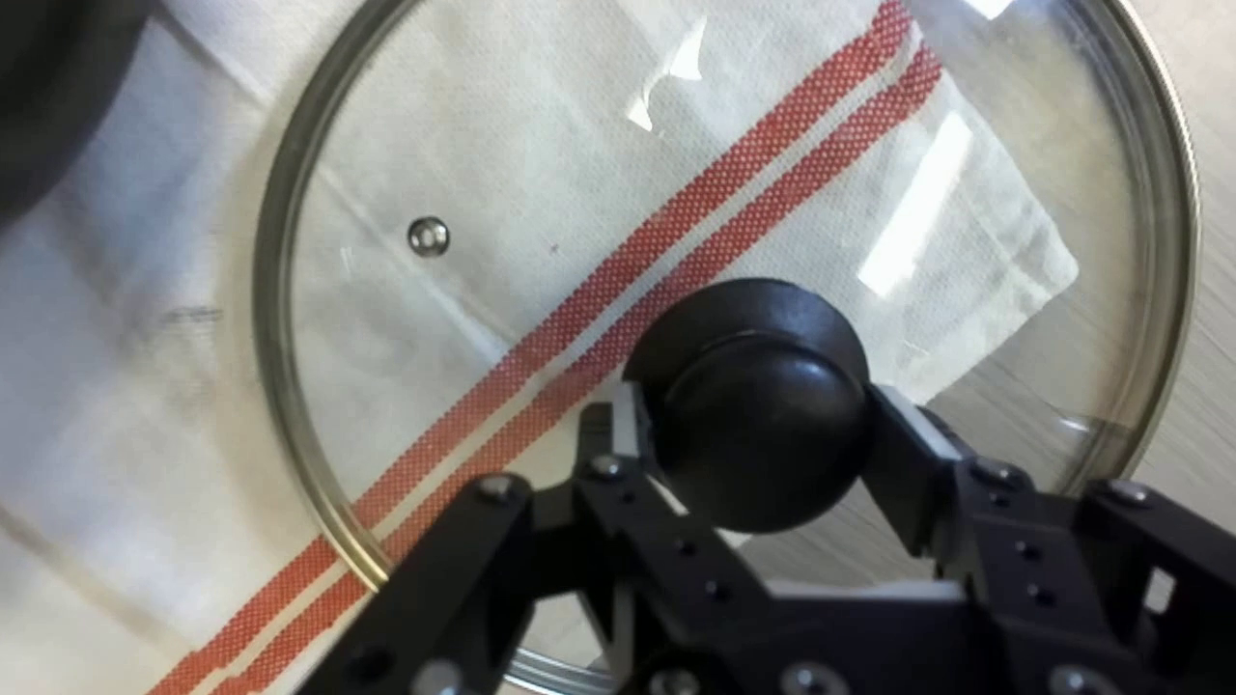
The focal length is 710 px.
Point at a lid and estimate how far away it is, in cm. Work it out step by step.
Pixel: (560, 160)
Endpoints: (257, 292), (1190, 292)
Apparent span = 1190 - 257 = 933 px
Actual span ≈ 23.6 cm
Depth = focal length · actual span / apparent span = 710 · 23.6 / 933 = 18.0 cm
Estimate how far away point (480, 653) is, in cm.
9.9
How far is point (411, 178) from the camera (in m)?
0.172
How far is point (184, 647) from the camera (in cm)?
22.1
